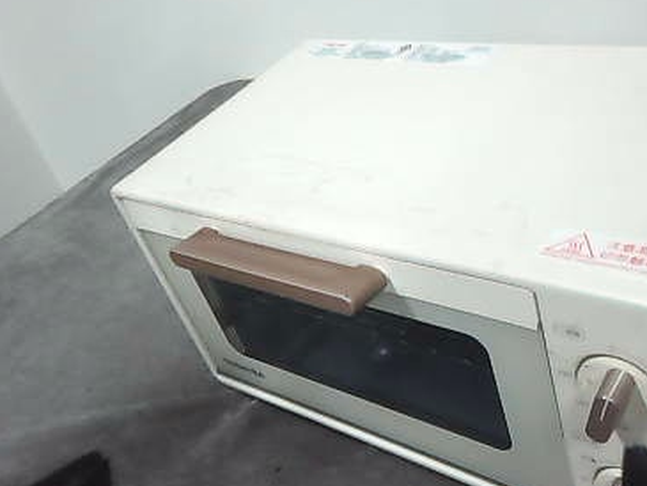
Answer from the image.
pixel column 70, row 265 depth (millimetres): 875
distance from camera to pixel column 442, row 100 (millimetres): 474
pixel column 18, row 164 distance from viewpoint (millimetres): 1634
